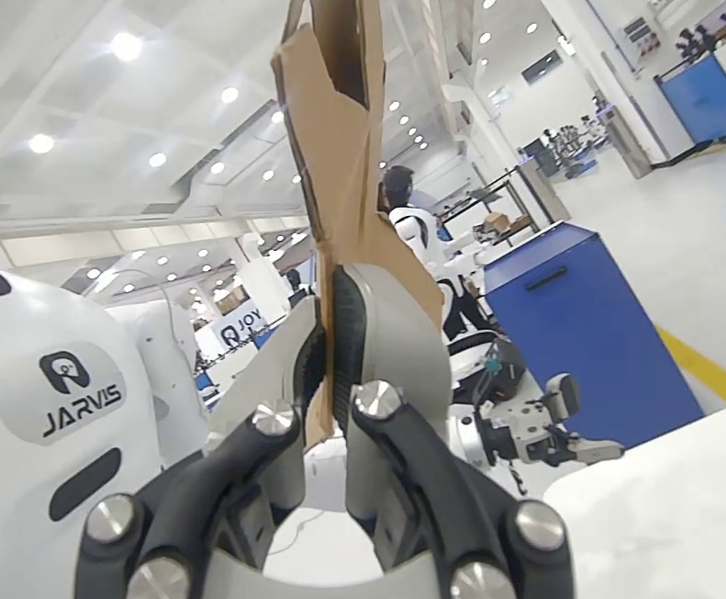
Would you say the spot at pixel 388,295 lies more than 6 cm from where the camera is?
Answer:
yes
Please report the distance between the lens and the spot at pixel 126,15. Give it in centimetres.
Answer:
374.0 cm
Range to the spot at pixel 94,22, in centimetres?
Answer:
352.0 cm
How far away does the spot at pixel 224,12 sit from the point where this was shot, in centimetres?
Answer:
442.8 cm
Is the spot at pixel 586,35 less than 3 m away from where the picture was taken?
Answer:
no
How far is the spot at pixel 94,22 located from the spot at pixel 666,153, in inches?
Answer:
243.1 in
